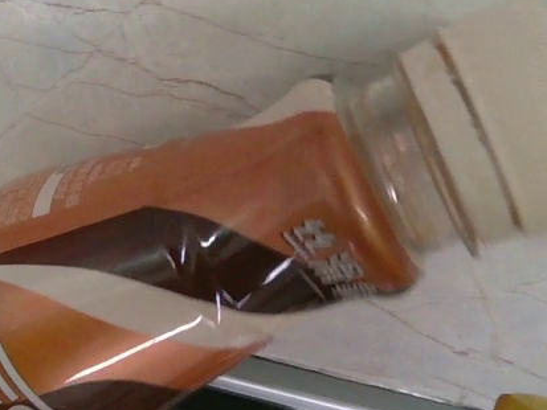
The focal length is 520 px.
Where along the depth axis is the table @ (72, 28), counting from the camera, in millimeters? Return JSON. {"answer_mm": 100}
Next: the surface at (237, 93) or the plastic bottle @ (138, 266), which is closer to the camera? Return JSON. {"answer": "plastic bottle @ (138, 266)"}
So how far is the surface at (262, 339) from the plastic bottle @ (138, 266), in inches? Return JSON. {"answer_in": 0.9}
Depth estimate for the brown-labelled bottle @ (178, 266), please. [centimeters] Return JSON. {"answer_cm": 7.2}
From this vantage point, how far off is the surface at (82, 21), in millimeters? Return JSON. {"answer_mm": 99}
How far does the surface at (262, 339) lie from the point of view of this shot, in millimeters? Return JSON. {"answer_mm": 78}
